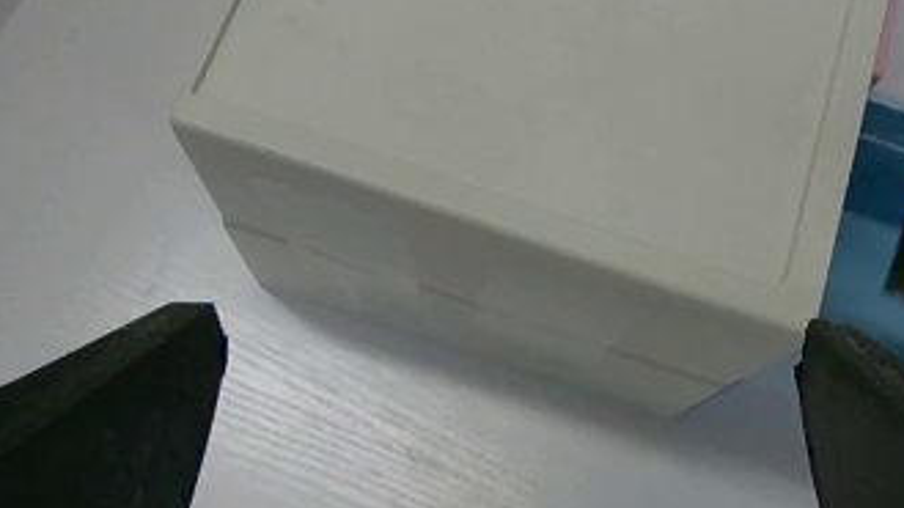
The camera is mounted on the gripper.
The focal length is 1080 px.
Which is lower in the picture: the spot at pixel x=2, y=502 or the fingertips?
the spot at pixel x=2, y=502
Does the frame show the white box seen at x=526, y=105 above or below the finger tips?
above
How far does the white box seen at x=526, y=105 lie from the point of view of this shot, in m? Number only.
0.277
